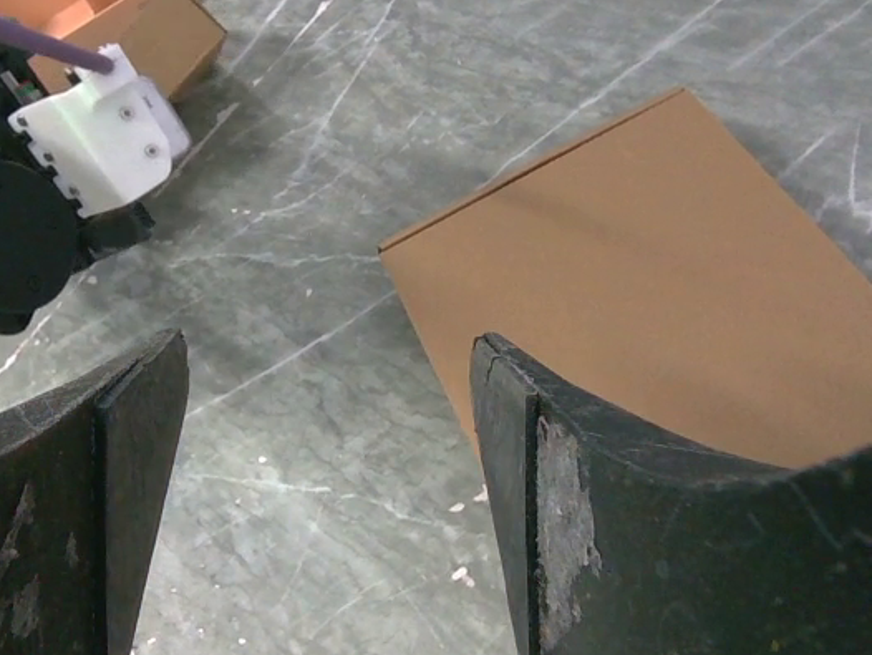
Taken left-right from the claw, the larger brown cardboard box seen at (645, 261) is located 139 mm to the right.
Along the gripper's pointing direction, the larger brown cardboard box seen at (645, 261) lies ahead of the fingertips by 113 mm.
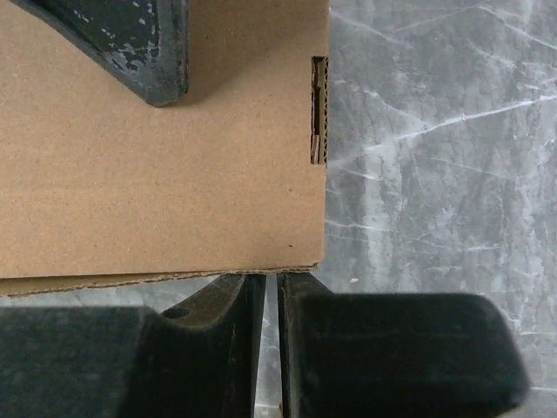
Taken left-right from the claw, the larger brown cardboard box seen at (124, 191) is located 41 mm to the left.
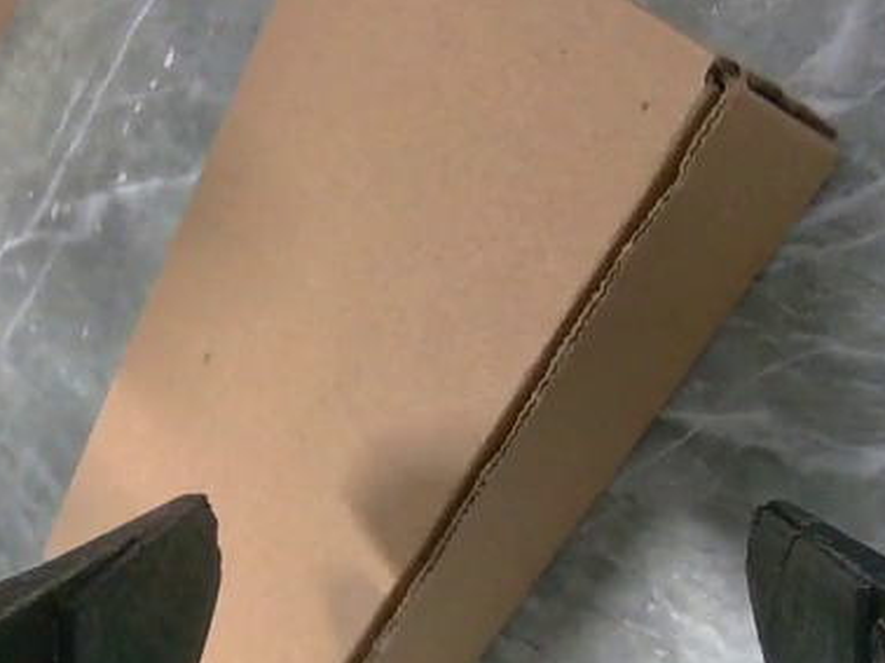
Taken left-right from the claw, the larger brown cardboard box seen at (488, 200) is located 2 mm to the left.
